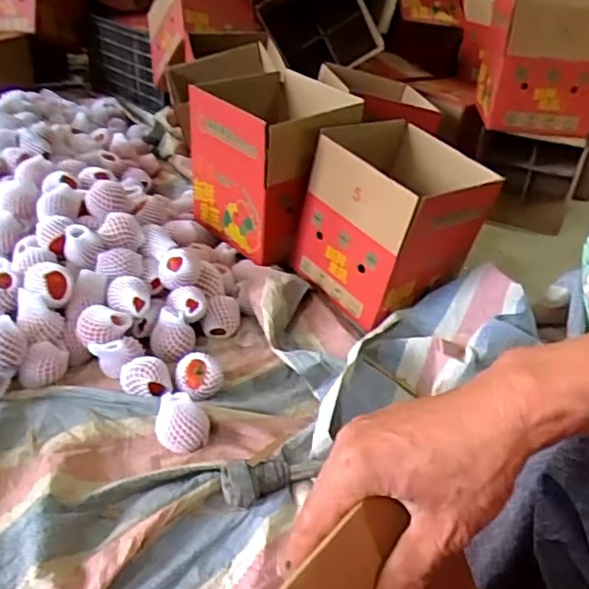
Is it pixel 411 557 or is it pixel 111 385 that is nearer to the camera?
pixel 411 557

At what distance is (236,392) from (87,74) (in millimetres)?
1979

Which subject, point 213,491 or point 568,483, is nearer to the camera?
point 568,483

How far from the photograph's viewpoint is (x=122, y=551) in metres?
0.733

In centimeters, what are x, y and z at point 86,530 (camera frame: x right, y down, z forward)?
(-26.2, 29.8, 76.7)

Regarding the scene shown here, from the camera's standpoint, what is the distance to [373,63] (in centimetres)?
185.7

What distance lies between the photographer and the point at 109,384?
3.396 ft

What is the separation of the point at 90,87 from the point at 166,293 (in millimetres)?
1724

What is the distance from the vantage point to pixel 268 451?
3.010ft

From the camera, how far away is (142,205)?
124.9 cm

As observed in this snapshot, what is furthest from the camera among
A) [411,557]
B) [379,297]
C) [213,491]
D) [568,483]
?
[379,297]

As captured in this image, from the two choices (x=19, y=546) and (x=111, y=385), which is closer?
(x=19, y=546)

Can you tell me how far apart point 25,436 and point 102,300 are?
10.62 inches

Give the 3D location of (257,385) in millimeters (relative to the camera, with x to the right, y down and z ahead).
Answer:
(-64, 159, 1058)

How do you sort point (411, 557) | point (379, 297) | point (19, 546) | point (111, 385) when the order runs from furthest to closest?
point (379, 297) → point (111, 385) → point (19, 546) → point (411, 557)

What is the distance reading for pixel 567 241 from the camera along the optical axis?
173.0 centimetres

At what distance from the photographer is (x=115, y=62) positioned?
7.654ft

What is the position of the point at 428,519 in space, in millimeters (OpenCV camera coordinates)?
(69, 116, 314)

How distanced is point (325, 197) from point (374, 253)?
0.511 ft

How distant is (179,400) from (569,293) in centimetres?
79.5

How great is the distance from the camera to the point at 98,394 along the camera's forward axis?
980mm

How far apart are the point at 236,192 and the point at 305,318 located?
0.297 meters

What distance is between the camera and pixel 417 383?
1.044 metres
